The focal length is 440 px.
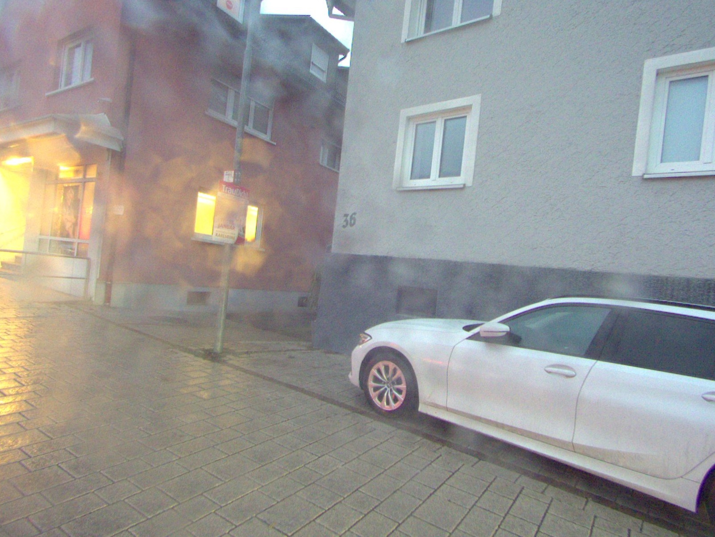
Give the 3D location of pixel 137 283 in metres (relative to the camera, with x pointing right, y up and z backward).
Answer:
(-5.16, -0.33, -10.27)

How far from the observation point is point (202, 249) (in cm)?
1171

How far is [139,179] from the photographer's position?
1015 centimetres

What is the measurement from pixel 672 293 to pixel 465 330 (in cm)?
247

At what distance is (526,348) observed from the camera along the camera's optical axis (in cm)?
360

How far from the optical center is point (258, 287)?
529 inches

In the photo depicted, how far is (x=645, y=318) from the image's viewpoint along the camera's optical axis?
10.8ft

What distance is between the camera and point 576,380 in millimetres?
3280

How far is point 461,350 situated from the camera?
3.91m

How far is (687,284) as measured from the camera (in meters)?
4.67

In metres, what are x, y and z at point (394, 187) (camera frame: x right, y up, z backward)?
(0.60, 1.26, -7.24)

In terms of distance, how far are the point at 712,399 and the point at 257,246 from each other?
11936 millimetres

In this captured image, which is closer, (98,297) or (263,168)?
(98,297)

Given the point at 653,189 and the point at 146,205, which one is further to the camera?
the point at 146,205

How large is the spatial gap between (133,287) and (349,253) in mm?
5713

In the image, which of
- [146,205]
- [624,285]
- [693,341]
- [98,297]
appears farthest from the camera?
[146,205]

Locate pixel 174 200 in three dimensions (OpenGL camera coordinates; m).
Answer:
(-4.54, 1.62, -10.89)

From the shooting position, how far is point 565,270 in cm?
544

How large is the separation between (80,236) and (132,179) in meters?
1.77

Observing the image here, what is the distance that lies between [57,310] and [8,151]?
16.7ft

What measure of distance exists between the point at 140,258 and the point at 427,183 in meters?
7.10

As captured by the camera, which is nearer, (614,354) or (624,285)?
(614,354)

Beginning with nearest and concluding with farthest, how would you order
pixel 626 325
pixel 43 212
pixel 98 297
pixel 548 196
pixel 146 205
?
pixel 626 325, pixel 548 196, pixel 98 297, pixel 146 205, pixel 43 212
